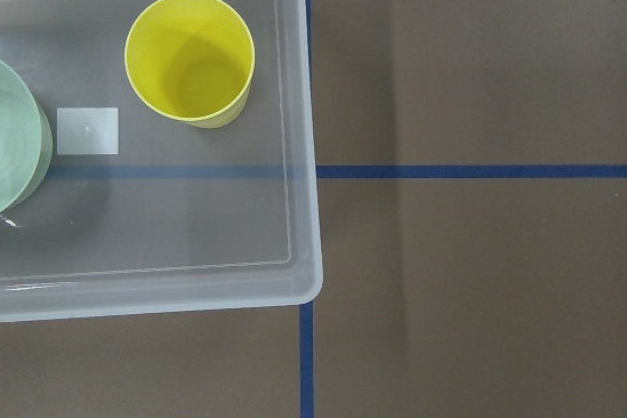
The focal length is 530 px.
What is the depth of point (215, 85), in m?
0.397
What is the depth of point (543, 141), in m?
0.408
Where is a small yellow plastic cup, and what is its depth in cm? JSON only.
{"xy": [190, 47], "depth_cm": 37.6}
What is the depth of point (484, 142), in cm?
40.6
